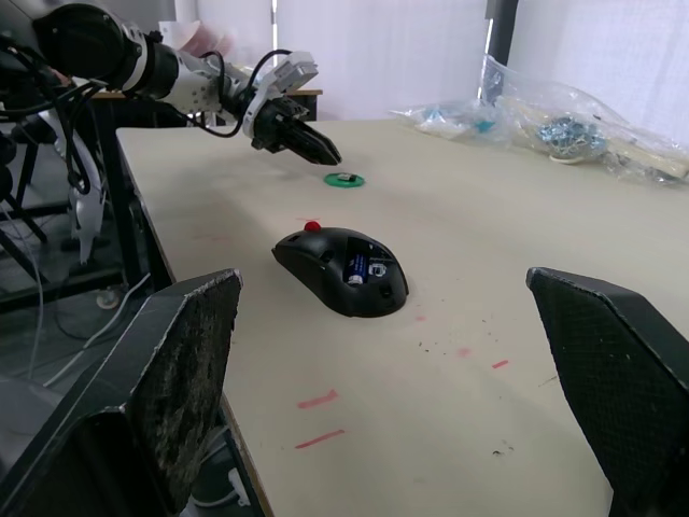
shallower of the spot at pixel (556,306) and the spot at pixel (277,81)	spot at pixel (556,306)
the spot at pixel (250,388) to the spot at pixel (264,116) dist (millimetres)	365
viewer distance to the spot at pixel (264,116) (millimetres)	486
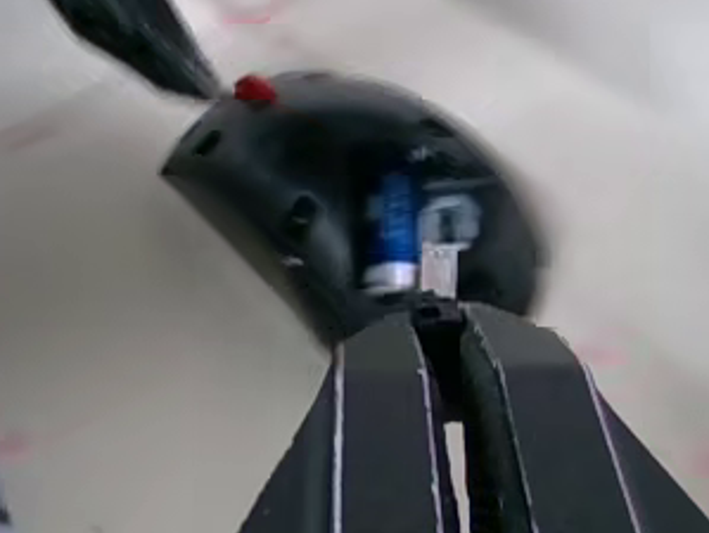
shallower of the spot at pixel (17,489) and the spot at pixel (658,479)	spot at pixel (658,479)
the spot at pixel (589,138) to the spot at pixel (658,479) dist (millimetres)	194
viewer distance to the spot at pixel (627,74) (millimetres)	266
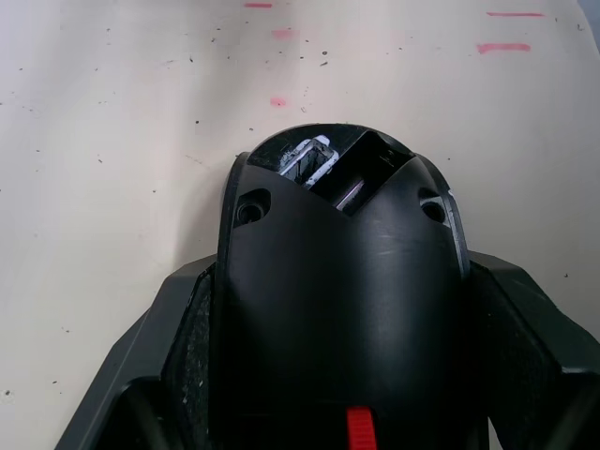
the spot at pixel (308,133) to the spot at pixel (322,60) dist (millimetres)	57
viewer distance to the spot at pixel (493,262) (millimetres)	81
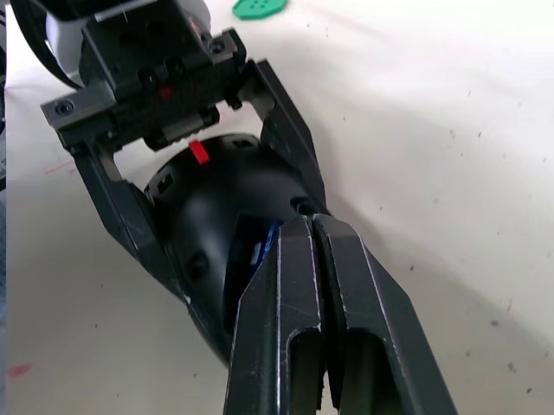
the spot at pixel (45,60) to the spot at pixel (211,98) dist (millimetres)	76
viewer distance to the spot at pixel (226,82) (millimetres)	145
